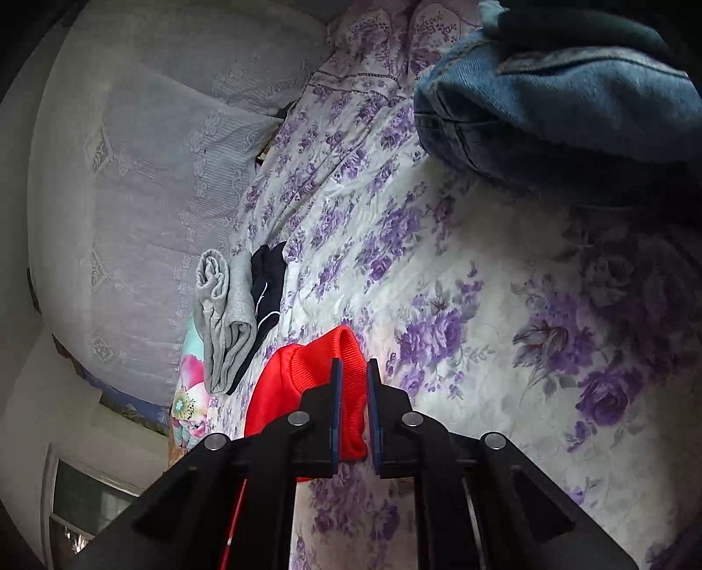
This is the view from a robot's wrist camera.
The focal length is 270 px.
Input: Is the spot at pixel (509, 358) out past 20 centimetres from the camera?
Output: No
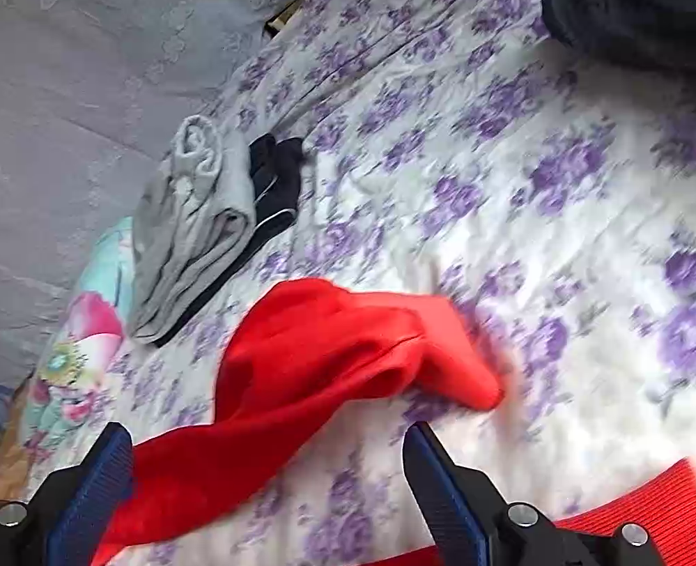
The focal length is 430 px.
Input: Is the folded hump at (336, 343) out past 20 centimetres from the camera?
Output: No
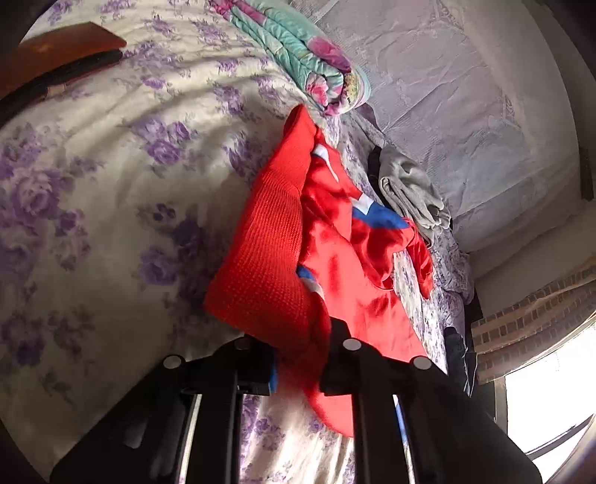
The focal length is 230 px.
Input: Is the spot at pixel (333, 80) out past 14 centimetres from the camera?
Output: Yes
